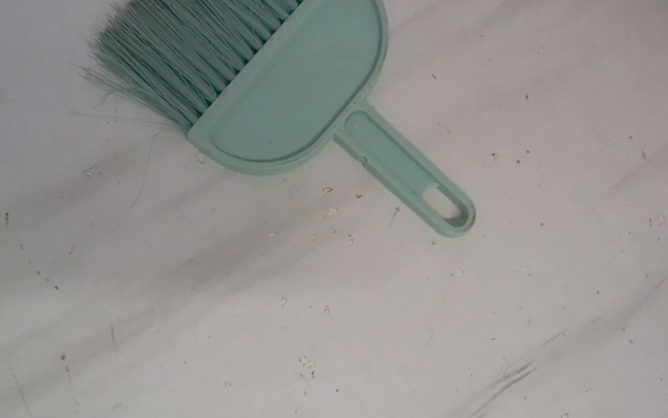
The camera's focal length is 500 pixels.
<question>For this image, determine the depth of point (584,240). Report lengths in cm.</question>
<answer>27.4</answer>
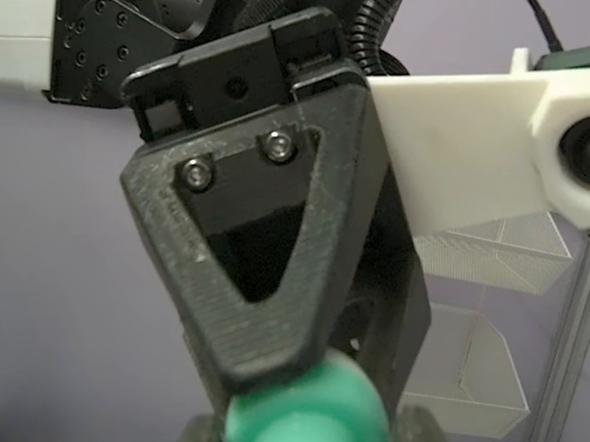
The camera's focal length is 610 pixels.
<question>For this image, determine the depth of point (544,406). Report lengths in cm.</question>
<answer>91.5</answer>
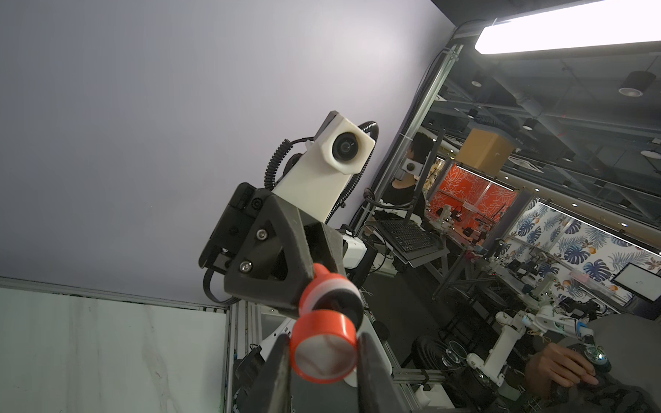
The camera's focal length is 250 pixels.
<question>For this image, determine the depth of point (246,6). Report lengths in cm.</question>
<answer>50.7</answer>
